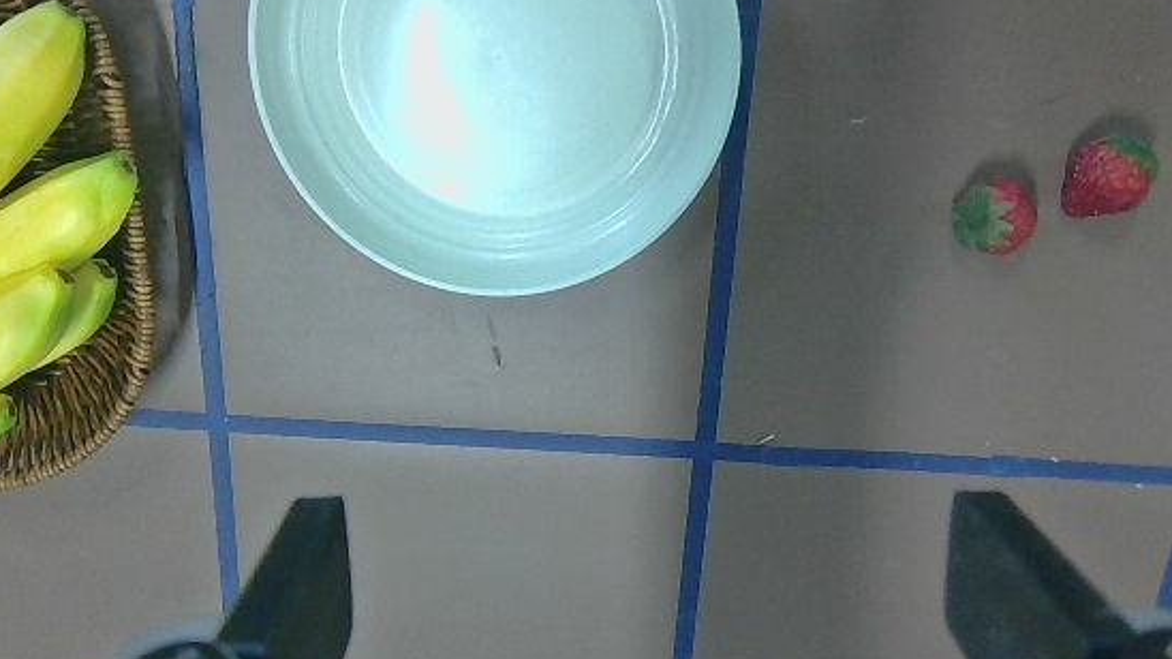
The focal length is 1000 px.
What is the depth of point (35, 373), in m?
0.474
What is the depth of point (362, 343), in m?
0.470
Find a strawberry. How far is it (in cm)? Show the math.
Position in the image: (1111, 172)
Endpoints: (1109, 135), (1109, 212)
Span in pixels = 212 − 135 = 77 px
Real span ≈ 3.1 cm
Depth = focal length × real span ÷ span in pixels = 1000 × 3.1 ÷ 77 = 40.3 cm
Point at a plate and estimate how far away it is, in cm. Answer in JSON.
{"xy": [495, 16], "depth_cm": 41.0}
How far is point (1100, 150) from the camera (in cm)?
40.4
